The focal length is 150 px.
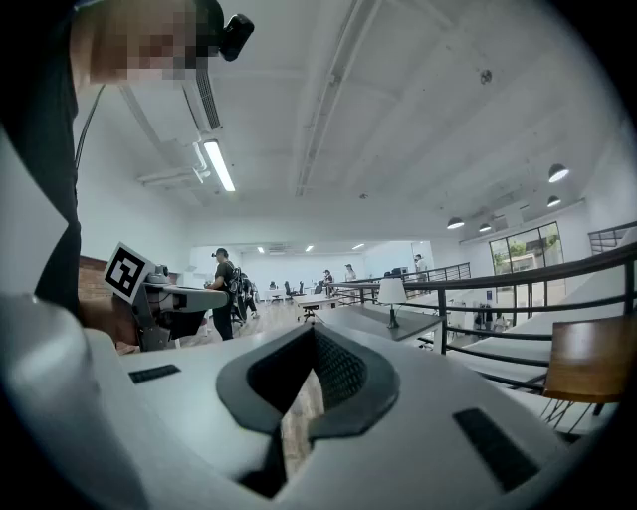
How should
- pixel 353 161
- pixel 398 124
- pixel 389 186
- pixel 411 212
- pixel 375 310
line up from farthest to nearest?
pixel 411 212 → pixel 389 186 → pixel 353 161 → pixel 398 124 → pixel 375 310

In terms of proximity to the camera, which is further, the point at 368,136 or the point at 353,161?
the point at 353,161

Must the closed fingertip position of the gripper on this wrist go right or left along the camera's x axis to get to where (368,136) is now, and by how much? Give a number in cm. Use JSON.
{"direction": "right", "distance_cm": 100.2}

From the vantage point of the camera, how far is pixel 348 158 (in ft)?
9.848

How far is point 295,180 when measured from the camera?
10.582ft

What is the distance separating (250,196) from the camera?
3.655 meters

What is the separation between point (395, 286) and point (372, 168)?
340.2cm

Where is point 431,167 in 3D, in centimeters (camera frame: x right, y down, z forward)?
(305.2, -226.5, 314.5)

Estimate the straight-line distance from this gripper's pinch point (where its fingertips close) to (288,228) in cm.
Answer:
377.9

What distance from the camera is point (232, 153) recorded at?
2234 millimetres

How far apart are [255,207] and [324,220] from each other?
73.84 inches

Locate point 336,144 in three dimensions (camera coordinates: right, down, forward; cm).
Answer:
(38.6, -213.5, 260.7)

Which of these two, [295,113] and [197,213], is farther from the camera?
[197,213]

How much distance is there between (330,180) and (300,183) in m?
0.919

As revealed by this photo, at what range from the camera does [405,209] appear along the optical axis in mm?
4784

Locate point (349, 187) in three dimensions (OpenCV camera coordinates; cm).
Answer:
(92.9, -185.6, 407.4)

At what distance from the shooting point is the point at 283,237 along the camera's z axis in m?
3.689

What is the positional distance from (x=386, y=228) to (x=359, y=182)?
1.656 m

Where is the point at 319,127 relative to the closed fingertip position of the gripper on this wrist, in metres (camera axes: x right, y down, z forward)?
(0.048, -2.095, 1.927)

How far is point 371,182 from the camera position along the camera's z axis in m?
3.928

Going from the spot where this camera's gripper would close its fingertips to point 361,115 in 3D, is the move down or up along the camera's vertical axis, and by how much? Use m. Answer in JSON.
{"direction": "up", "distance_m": 2.355}

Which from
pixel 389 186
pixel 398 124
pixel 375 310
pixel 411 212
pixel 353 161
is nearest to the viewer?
pixel 375 310

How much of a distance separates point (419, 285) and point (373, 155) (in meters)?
2.970

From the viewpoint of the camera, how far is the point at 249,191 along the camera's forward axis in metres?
3.506

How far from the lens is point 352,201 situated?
432.9 cm

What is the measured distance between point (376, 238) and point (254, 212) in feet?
11.583
